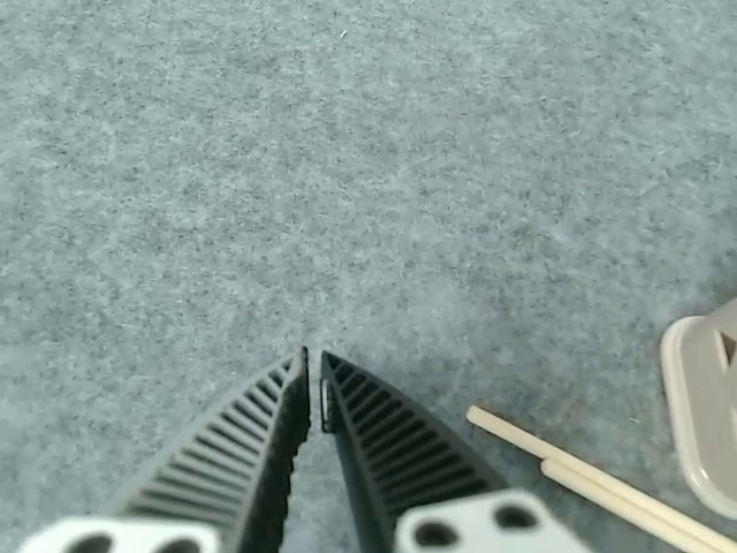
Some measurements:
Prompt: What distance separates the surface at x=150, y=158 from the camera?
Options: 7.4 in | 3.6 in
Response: 7.4 in

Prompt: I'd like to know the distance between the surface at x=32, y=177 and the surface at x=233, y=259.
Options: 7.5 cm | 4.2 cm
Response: 7.5 cm

